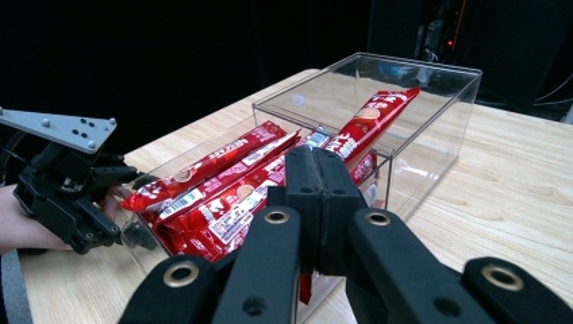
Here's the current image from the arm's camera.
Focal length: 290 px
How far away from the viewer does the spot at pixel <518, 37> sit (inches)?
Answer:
approximately 52.3 inches
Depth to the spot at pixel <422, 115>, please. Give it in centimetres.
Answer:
approximately 37.1 centimetres
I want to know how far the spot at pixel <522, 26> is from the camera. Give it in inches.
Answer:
approximately 51.2 inches
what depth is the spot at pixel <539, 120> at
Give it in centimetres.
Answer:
approximately 41.6 centimetres
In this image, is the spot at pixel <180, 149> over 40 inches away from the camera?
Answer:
no
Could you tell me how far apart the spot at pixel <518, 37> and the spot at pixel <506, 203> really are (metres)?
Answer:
approximately 1.456 metres
